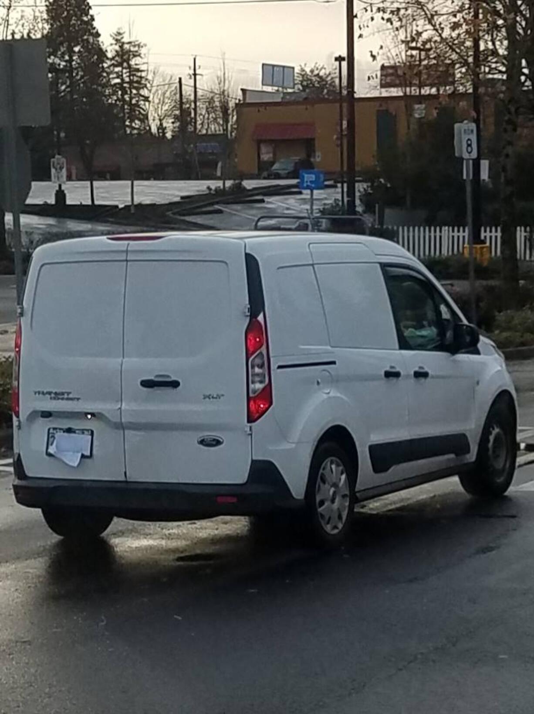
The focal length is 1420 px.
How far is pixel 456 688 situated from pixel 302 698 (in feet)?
2.19

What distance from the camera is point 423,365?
9617 millimetres

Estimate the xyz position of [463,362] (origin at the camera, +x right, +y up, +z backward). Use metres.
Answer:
(1.40, -0.04, -10.10)

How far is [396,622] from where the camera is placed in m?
7.07

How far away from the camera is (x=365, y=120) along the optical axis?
255 ft

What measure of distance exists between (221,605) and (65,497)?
56.0 inches

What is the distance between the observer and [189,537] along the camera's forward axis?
931 cm

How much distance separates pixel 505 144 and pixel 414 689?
20402mm

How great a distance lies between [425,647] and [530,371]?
44.3 feet

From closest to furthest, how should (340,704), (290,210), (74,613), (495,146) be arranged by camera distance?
(340,704), (74,613), (495,146), (290,210)

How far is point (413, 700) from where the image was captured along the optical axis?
584 centimetres

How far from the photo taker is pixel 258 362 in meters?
8.07

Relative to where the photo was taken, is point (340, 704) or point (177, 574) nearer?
point (340, 704)

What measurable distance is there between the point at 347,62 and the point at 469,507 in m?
29.6

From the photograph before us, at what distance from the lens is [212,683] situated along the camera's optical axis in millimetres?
6082

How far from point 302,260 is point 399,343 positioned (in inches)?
45.9

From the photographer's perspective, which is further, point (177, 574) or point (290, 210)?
point (290, 210)

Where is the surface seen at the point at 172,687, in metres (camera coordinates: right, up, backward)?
(-0.40, -1.40, -6.01)

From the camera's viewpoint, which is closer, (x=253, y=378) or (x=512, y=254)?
(x=253, y=378)

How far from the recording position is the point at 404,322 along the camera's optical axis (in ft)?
31.5

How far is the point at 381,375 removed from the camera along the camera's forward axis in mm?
9125

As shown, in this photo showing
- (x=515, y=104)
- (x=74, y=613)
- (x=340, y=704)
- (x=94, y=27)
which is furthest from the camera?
(x=94, y=27)

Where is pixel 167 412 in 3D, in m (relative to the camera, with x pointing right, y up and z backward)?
(-0.58, -0.32, -8.19)
